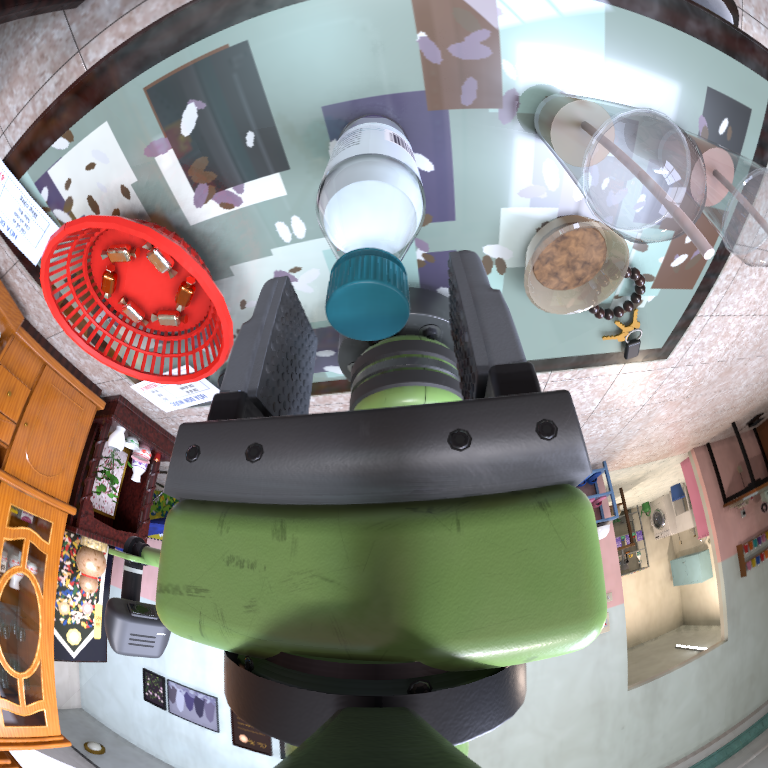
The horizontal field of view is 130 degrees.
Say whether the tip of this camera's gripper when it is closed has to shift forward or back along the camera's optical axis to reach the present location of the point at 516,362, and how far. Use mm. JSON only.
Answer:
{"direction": "back", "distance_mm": 49}

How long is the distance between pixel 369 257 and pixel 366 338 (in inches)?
1.29

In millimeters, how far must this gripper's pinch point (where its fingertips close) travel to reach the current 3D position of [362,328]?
12

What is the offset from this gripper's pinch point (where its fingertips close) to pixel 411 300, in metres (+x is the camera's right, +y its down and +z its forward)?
(0.035, -0.062, 0.248)

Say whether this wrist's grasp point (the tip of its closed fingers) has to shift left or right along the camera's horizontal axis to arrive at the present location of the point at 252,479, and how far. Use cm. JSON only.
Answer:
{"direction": "left", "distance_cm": 2.4}

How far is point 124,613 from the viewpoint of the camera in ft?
0.799

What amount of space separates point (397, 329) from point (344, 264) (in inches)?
1.28

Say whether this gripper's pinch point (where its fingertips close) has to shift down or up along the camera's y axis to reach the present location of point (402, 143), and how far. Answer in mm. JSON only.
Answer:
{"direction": "up", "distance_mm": 125}

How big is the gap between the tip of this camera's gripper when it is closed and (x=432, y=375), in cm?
22.3

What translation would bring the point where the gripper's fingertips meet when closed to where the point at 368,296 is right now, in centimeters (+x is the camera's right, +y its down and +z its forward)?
(-0.2, 0.2, -1.1)

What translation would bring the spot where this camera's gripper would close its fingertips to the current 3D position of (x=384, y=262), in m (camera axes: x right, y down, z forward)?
(0.004, -0.012, -0.009)

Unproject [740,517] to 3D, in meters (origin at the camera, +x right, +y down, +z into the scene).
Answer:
(3.830, 1.434, 1.958)

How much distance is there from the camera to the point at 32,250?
0.264 metres

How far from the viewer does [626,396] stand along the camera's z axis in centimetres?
154.9

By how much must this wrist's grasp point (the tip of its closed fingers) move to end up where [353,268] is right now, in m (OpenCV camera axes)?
(-0.007, -0.009, -0.011)

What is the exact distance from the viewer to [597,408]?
164.9 cm

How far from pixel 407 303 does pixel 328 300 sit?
0.028 metres

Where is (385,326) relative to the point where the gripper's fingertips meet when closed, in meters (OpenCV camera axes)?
(0.004, 0.010, 0.002)

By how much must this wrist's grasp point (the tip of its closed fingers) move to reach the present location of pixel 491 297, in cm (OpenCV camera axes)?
(3.4, 0.7, -3.5)

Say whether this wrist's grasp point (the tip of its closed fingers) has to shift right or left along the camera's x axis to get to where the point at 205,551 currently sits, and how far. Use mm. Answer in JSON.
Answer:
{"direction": "left", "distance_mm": 33}
